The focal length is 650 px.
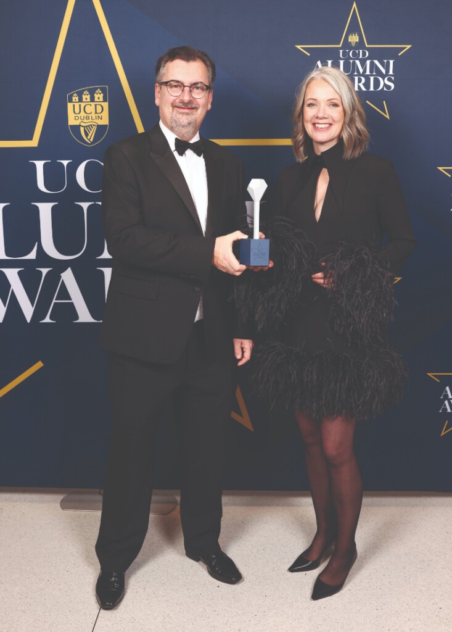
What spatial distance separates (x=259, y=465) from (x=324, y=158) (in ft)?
5.01

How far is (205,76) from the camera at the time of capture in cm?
209

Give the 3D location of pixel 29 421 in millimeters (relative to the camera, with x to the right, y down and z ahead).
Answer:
(-915, 492, 3014)

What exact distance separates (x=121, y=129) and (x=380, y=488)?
200 cm

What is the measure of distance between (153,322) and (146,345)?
0.26 feet

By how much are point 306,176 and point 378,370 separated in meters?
0.70

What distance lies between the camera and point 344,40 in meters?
2.73

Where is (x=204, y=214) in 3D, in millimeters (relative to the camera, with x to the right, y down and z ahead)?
(-72, -338, 2162)

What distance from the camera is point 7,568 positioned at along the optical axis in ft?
7.91

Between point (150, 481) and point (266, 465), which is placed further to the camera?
point (266, 465)

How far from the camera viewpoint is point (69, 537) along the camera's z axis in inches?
105

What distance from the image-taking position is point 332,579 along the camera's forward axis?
225cm

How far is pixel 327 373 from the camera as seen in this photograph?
205 centimetres

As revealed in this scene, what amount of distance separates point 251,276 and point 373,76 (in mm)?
1224

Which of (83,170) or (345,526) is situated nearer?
(345,526)

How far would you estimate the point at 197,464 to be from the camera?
236 centimetres

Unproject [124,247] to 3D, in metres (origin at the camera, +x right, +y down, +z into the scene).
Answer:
(-0.32, -0.22, 2.03)

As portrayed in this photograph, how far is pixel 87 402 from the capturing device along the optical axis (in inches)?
118

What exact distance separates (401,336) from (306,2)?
4.86 feet

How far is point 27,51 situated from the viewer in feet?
9.04
